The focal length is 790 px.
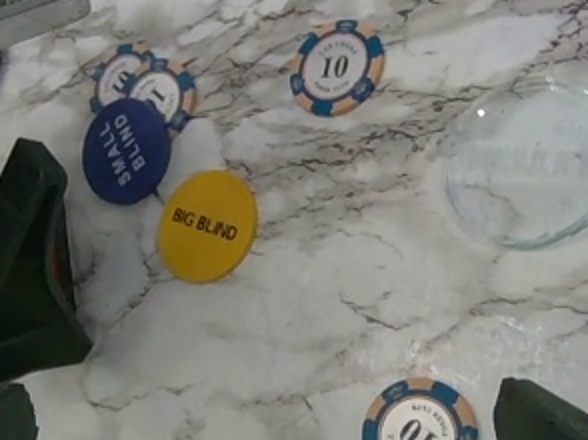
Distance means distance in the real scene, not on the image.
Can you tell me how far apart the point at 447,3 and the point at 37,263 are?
178 millimetres

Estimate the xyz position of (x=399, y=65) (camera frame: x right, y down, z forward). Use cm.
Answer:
(4.0, -5.8, 30.5)

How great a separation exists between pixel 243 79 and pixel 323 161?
5.9 centimetres

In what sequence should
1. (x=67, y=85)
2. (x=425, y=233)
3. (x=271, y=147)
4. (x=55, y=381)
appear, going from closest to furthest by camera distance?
1. (x=425, y=233)
2. (x=271, y=147)
3. (x=55, y=381)
4. (x=67, y=85)

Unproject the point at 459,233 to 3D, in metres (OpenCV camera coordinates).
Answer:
(0.057, 0.005, 0.272)

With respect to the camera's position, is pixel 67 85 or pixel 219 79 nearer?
pixel 219 79

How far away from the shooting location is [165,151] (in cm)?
34.5

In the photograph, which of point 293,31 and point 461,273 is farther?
point 293,31

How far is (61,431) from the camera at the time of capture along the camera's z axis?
335 millimetres

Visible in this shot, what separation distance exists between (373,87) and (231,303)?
0.100m

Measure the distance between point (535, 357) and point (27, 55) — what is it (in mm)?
306

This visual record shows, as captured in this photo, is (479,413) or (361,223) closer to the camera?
(479,413)

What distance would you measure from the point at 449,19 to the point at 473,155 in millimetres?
59

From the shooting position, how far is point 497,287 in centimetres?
26.0

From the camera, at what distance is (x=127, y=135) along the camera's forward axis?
0.355 metres

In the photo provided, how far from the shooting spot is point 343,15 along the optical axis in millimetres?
326

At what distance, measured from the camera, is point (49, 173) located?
24.7 centimetres

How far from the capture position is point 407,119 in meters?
0.297

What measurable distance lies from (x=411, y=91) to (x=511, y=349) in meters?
0.105

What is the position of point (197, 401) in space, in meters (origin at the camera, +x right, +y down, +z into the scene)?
(-0.038, 0.072, 0.305)

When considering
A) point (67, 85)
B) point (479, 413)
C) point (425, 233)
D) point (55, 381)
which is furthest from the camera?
point (67, 85)

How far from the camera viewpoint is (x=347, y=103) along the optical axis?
12.20 inches

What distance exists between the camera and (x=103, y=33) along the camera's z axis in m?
0.395
